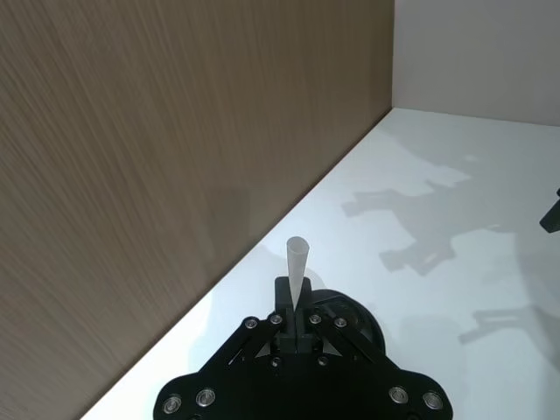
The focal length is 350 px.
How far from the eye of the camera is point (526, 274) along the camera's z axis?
15.08 inches

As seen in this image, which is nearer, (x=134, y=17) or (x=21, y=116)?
(x=21, y=116)

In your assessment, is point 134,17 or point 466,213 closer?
point 134,17

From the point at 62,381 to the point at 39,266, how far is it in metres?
0.12

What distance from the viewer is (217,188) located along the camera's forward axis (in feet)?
1.29

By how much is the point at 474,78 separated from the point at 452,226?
1.075ft

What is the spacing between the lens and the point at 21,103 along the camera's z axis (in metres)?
0.23

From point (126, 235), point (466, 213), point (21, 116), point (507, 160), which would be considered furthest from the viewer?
point (507, 160)

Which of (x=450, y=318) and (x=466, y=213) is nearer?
(x=450, y=318)

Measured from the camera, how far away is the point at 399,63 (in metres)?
0.68

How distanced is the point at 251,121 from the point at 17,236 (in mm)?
256

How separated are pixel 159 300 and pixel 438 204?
0.39 meters

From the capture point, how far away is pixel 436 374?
30.6 centimetres

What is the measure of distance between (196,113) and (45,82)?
0.13 meters

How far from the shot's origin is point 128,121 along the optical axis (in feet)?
0.94

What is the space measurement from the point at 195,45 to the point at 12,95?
0.518 feet

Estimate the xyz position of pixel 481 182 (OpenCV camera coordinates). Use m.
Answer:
(0.307, -0.034, 0.525)

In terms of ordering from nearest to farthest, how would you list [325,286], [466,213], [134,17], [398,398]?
[398,398], [134,17], [325,286], [466,213]

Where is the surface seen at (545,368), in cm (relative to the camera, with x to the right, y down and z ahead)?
(23.3, 14.5, 30.1)

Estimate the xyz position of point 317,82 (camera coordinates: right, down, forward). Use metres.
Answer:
(0.052, -0.178, 0.501)

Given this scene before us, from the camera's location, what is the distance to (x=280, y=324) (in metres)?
0.16

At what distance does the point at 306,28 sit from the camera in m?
0.45

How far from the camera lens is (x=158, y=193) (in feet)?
1.09
